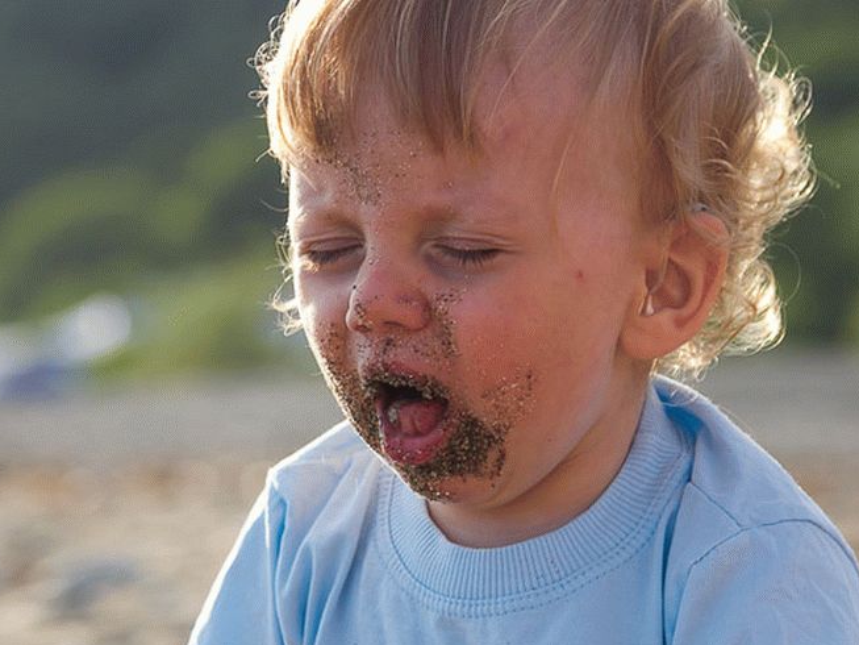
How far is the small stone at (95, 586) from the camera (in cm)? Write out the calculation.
Edge pixels: (53, 607), (132, 563)
Real size ≈ 20.2 cm
Apparent size = √((132 - 53)² + (607 - 563)²) = 90 px
Focal length ≈ 1780 px
Distance = focal length × real size / apparent size = 1780 × 20.2 / 90 = 399.5 cm
